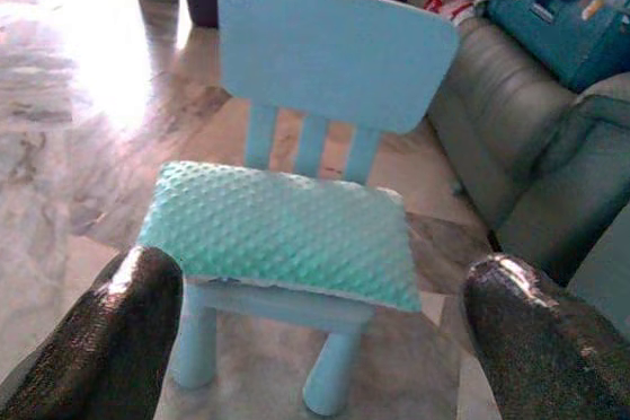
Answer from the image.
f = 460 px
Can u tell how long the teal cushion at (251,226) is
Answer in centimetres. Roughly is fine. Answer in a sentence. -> My estimate is 40 centimeters.
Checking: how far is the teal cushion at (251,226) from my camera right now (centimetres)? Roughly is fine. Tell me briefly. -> 68 centimeters or so.
